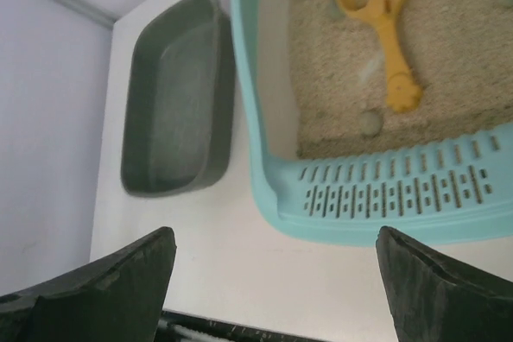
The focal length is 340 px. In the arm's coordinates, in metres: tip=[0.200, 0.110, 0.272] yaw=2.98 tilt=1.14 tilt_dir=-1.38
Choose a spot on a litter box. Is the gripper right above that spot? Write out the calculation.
Litter box: at (480, 185)
Spot straight below the gripper: (423, 235)
Error right in the image ≈ 0.066 m
Error up in the image ≈ 0.035 m
Image right, in the arm's axes = (cos(yaw), sin(yaw)) = (cos(2.98), sin(2.98)) = (-0.987, 0.161)
Image up, in the arm's axes = (-sin(yaw), cos(yaw)) = (-0.161, -0.987)
Move = error right × image right + error up × image up = 0.066 × (-0.987, 0.161) + 0.035 × (-0.161, -0.987) = (-0.071, -0.024) m
New position = tip + move = (0.200, 0.110) + (-0.071, -0.024) = (0.129, 0.086) m
Distance to move = √((-0.071)² + (-0.024)²) = 0.075 m
Lined up (within 0.02 m)? 0.075 ≥ 0.02, so no
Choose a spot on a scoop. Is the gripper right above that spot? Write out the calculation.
Scoop: at (381, 11)
Spot straight below the gripper: (423, 235)
Error right in the image ≈ -0.023 m
Error up in the image ≈ 0.253 m
Image right, in the arm's axes = (cos(yaw), sin(yaw)) = (cos(2.98), sin(2.98)) = (-0.987, 0.161)
Image up, in the arm's axes = (-sin(yaw), cos(yaw)) = (-0.161, -0.987)
Move = error right × image right + error up × image up = -0.023 × (-0.987, 0.161) + 0.253 × (-0.161, -0.987) = (-0.018, -0.253) m
New position = tip + move = (0.200, 0.110) + (-0.018, -0.253) = (0.182, -0.143) m
Distance to move = √((-0.018)² + (-0.253)²) = 0.254 m
Lined up (within 0.02 m)? 0.254 ≥ 0.02, so no
